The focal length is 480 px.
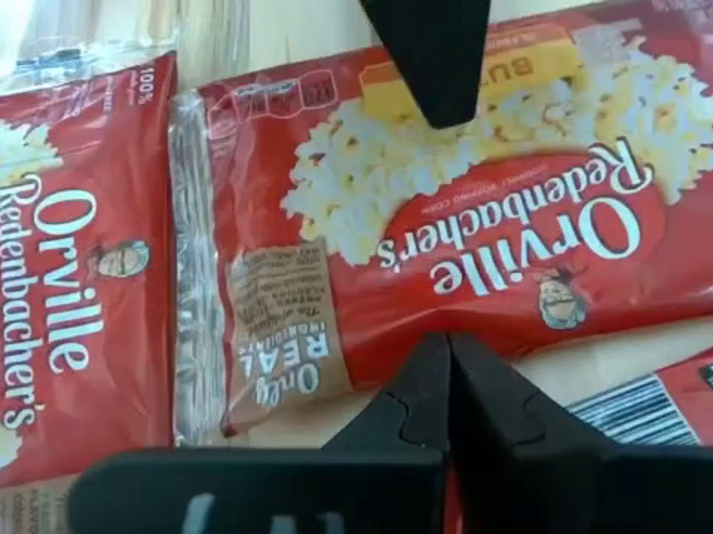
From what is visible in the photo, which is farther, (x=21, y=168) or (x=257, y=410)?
(x=21, y=168)

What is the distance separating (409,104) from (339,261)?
5.3 cm

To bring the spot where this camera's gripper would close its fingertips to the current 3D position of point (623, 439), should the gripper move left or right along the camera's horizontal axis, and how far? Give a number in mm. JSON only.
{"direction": "right", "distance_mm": 37}

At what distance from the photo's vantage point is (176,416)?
0.115 m

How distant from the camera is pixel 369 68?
0.147 metres

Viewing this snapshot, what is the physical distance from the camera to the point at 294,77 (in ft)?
0.493

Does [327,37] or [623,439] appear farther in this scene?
[327,37]

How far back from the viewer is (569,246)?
114 millimetres

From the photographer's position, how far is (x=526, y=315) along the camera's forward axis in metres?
0.109

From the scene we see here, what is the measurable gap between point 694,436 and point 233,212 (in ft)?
0.394

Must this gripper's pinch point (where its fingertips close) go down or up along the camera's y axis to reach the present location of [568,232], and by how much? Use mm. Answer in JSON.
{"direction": "up", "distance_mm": 28}

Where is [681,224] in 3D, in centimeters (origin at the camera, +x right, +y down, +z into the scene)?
(8.0, -1.0, 11.3)

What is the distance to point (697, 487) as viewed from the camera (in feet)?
0.106

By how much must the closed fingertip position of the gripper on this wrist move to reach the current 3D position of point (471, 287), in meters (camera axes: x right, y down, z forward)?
(0.008, -0.015, 0.006)

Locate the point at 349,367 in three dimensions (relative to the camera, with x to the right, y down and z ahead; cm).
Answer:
(-0.1, 2.3, 11.2)

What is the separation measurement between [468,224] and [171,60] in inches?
4.52

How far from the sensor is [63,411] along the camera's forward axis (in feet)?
0.375

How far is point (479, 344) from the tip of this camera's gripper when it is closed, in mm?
14

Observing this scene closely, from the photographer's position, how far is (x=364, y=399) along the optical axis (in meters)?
0.117

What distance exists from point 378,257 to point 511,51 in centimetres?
8.0

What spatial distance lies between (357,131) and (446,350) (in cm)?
7.3

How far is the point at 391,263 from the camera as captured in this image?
119mm

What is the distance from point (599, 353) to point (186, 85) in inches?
6.14

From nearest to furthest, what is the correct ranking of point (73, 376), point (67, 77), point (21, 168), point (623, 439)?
1. point (623, 439)
2. point (73, 376)
3. point (21, 168)
4. point (67, 77)

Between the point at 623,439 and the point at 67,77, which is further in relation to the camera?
the point at 67,77

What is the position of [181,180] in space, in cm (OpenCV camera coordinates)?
(-4.9, -2.4, 14.1)

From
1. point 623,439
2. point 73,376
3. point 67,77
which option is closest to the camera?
point 623,439
